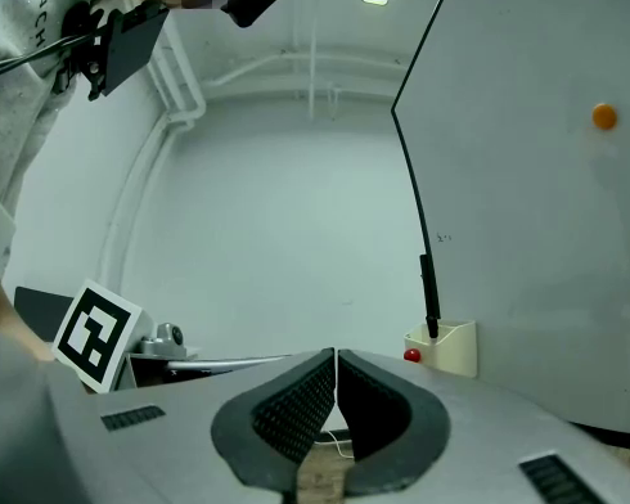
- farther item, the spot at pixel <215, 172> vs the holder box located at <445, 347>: spot at pixel <215, 172>
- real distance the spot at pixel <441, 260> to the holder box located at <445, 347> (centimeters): 24
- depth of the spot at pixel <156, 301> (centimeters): 154
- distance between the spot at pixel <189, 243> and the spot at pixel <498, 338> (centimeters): 208
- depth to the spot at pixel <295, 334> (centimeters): 151
